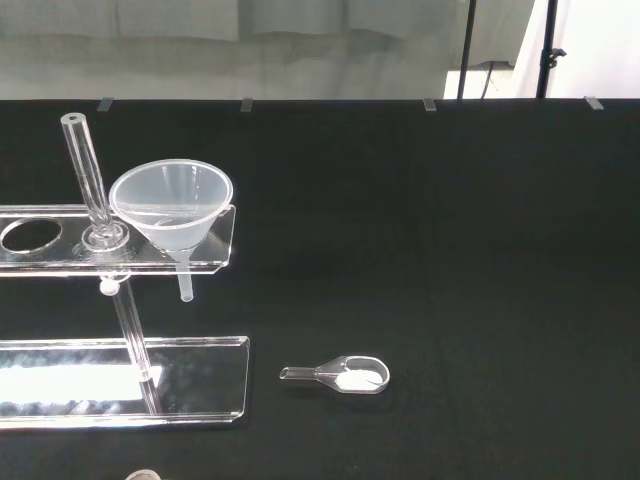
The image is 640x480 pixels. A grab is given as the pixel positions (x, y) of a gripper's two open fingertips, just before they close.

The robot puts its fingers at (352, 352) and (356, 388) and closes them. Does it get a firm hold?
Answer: Yes

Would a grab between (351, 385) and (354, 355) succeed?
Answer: Yes

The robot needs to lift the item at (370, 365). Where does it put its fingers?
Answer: [[350, 389], [357, 353]]

